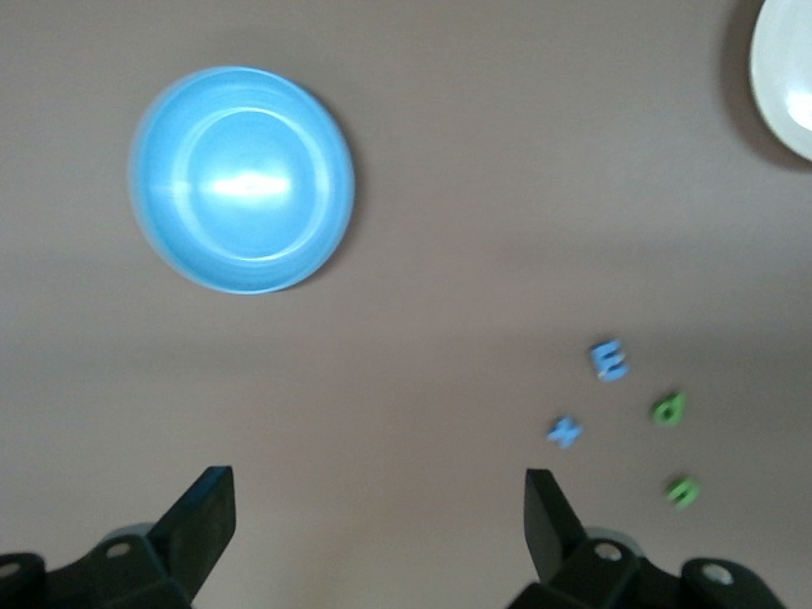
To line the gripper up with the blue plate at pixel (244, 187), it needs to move 14.6 centimetres to the left.
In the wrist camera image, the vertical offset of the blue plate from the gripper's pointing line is 15.1 centimetres up.
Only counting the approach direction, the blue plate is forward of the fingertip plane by 30.9 centimetres.
